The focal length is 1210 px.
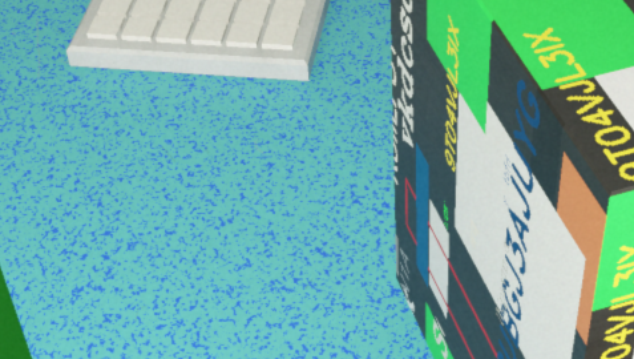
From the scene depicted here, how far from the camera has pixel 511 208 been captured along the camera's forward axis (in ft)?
1.163

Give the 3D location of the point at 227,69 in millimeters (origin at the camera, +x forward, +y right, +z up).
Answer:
(634, -46, 57)

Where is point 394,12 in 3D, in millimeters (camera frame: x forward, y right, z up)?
(427, 27, 59)

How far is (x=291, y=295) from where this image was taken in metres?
0.530

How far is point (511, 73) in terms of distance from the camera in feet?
1.071

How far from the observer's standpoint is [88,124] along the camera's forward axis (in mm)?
619

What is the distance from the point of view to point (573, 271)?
0.317 m

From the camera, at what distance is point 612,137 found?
0.295 metres

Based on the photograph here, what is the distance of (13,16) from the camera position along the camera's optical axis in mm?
689

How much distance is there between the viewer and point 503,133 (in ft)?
1.132

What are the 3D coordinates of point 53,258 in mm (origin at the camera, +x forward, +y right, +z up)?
(555, -120, -36)

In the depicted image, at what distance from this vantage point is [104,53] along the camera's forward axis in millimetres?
641
